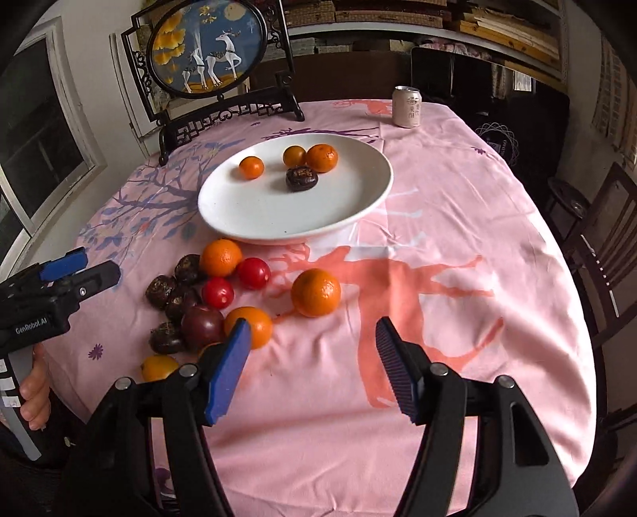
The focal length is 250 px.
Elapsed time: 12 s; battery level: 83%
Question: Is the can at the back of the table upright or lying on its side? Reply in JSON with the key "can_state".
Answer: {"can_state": "upright"}

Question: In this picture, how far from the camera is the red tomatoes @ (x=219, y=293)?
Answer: approximately 20.6 centimeters

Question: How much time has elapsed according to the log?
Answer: 12 seconds

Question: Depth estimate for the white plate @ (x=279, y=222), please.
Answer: approximately 27.9 centimeters

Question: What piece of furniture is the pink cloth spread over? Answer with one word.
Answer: Table

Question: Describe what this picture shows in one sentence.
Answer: Black gripper jaws with blue tips reach over a pink-covered table holding small fruits, dark wrinkled items, a white plate and a can, while a hand holds another gripper at the left.

